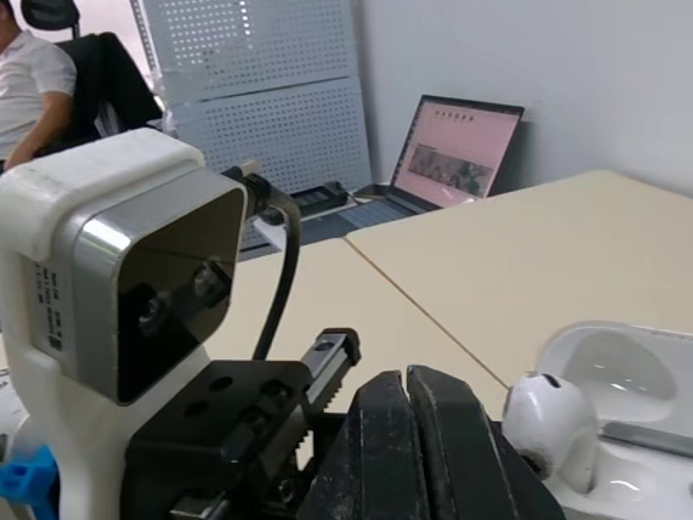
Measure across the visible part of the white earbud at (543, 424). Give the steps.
Actual span ≈ 1.7 cm
Edge pixels: (504, 410), (597, 445)
Span in pixels = √((597 - 504)² + (445 - 410)²) = 99 px
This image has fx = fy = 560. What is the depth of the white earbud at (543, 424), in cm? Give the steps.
Distance = focal length × actual span / span in pixels = 560 × 1.7 / 99 = 9.6 cm
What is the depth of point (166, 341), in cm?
12.7
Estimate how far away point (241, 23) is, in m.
1.162
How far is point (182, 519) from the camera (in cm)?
11.7
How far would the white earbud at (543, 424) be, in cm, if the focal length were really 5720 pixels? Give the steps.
Distance = focal length × actual span / span in pixels = 5720 × 1.7 / 99 = 98.2 cm
